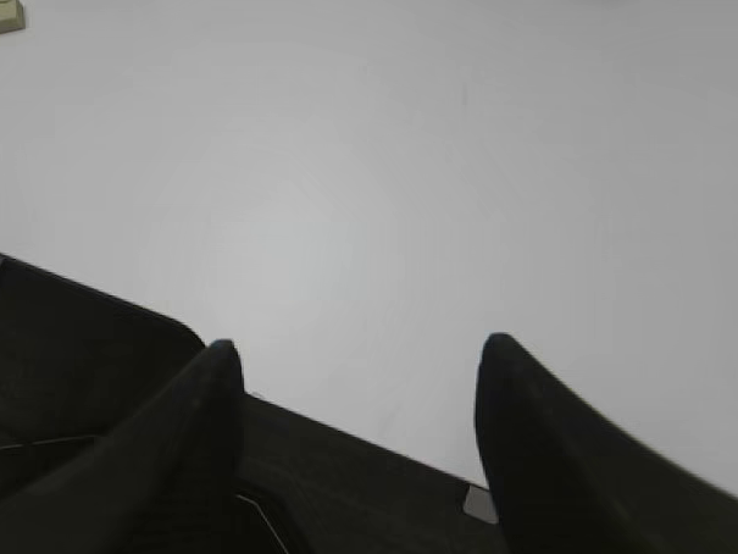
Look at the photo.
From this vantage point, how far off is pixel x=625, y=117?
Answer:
Looks like 395 millimetres.
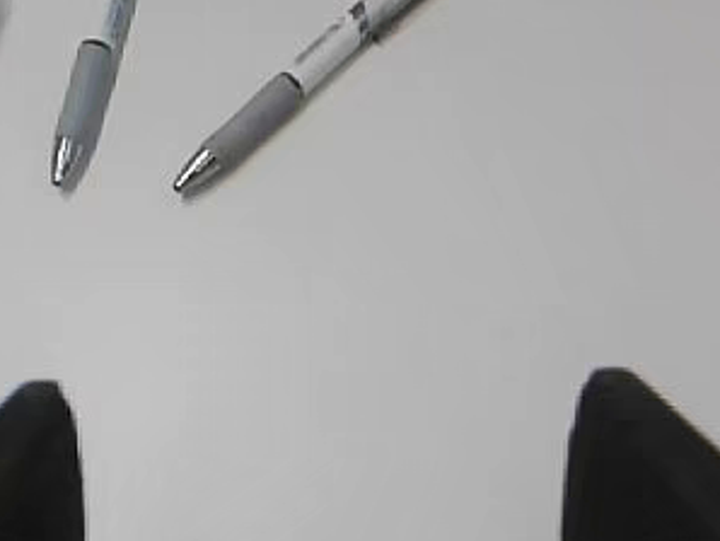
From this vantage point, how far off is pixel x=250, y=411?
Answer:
Looks like 345 millimetres.
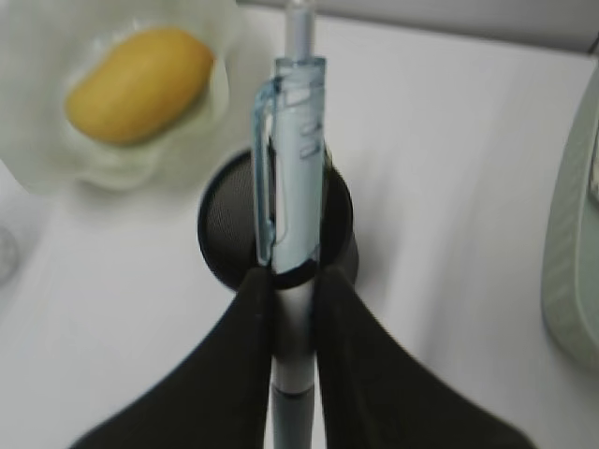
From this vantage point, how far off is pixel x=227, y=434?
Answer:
Looks like 57 millimetres.
